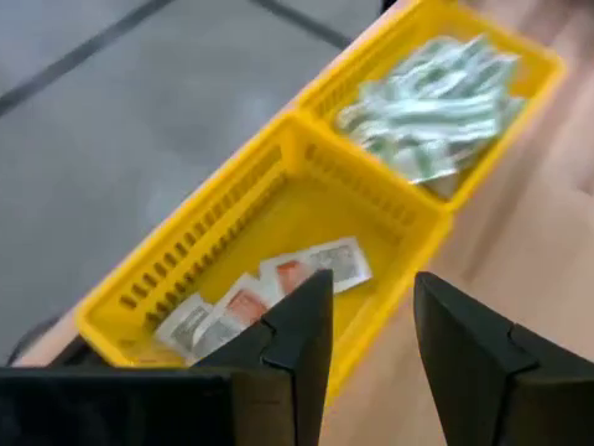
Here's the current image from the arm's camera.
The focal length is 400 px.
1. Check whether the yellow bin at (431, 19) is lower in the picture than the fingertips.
no
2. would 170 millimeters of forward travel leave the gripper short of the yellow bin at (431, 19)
yes
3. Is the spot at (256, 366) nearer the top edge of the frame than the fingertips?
no
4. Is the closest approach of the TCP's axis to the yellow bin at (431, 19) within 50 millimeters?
no
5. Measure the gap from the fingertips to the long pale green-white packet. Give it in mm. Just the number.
170
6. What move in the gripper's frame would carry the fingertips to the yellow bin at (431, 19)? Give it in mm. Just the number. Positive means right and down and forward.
(55, -99, 232)
